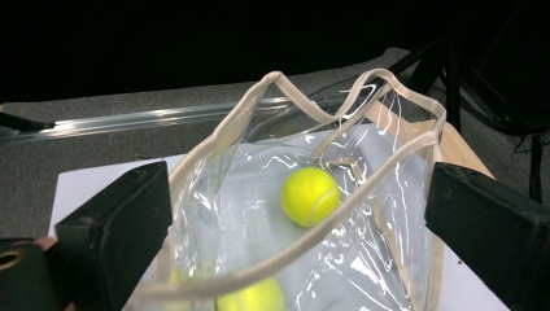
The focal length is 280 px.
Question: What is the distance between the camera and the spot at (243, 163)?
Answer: 383 mm

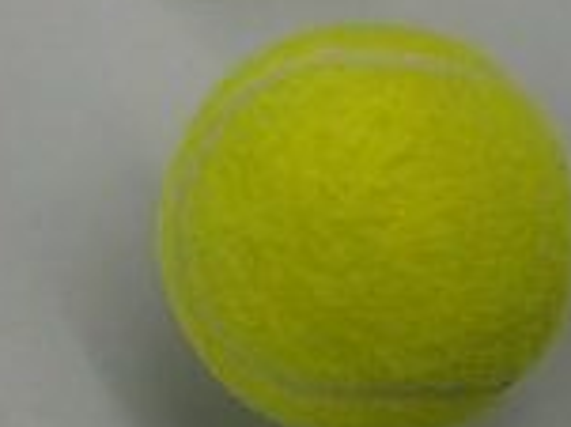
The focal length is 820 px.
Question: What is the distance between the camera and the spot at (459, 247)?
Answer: 103 mm

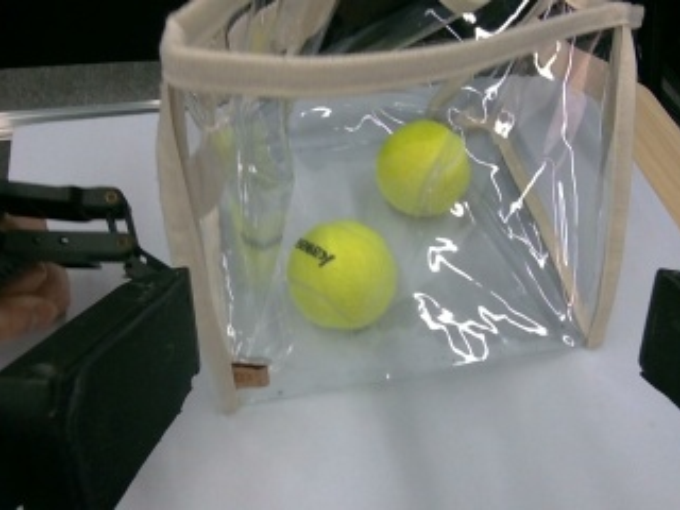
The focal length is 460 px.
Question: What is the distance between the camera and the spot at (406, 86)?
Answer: 130 mm

